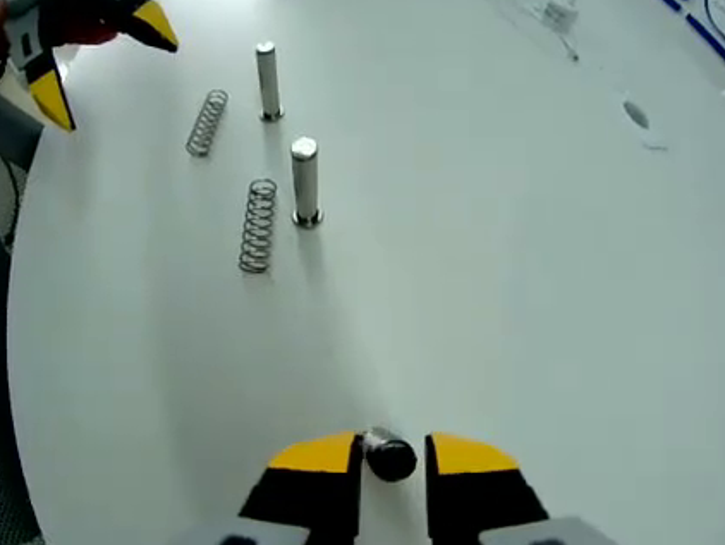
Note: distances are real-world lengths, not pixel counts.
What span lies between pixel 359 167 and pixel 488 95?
139 millimetres

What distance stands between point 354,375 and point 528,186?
0.554 ft

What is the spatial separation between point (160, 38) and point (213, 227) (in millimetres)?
136

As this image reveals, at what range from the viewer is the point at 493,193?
21.9 cm

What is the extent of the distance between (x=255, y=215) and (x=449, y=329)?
0.123 m

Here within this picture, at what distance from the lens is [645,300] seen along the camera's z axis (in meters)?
0.200

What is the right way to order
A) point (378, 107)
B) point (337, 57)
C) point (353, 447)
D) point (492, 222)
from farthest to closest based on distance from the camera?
point (337, 57) → point (378, 107) → point (492, 222) → point (353, 447)

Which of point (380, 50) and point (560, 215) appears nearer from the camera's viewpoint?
point (560, 215)

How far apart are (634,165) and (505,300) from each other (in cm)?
21.3

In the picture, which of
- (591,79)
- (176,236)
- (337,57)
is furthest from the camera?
(591,79)

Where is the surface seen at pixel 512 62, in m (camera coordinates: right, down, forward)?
(0.143, -0.205, 0.288)

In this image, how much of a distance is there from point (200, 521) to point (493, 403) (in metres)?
0.161

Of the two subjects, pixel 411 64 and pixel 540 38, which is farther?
pixel 540 38

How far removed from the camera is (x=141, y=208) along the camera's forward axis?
7.60 inches

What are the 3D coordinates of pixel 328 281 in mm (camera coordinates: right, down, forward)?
(-17, 4, 187)

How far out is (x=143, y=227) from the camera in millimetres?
188

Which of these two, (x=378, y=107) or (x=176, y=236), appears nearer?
(x=176, y=236)

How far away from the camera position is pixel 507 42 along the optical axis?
30.5cm

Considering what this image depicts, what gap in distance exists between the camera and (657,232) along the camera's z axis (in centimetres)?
22.6

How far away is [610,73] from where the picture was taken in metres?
0.321

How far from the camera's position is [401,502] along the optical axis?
14.6cm

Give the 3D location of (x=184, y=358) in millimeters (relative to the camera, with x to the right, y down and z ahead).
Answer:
(-90, 43, 164)

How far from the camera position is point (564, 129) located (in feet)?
0.838
